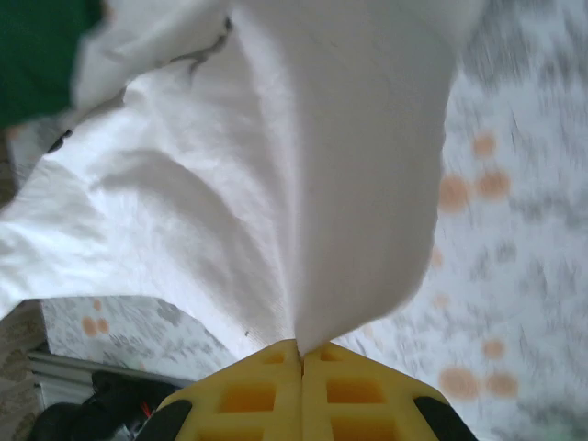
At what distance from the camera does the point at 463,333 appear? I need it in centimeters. Roughly 37.0 centimeters
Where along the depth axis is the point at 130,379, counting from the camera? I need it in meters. Roughly 0.609 meters
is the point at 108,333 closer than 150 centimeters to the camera Yep
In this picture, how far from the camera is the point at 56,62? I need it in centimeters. Roughly 55.5 centimeters
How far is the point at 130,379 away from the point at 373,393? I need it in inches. Roughly 26.0 inches
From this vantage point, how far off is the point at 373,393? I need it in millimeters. Roughly 70 millimeters
